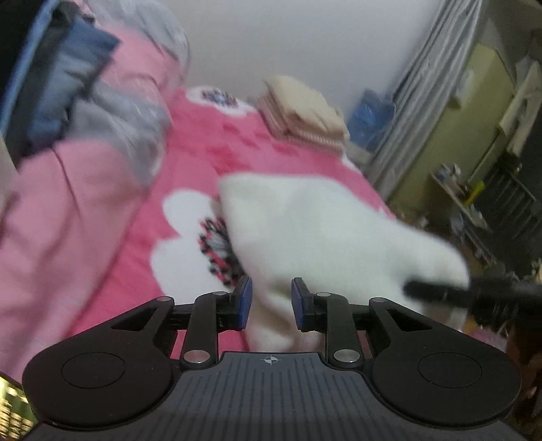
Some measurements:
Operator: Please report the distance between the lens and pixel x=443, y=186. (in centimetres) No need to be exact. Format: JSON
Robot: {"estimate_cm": 158}
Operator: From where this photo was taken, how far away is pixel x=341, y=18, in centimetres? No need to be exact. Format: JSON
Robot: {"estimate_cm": 115}
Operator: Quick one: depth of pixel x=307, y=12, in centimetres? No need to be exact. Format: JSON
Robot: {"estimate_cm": 110}
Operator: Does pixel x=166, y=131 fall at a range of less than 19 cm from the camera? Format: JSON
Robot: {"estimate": false}
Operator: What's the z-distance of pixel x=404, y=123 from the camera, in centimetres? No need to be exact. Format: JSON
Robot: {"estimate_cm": 142}
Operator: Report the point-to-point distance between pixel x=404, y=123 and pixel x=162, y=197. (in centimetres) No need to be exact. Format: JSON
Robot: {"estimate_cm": 163}
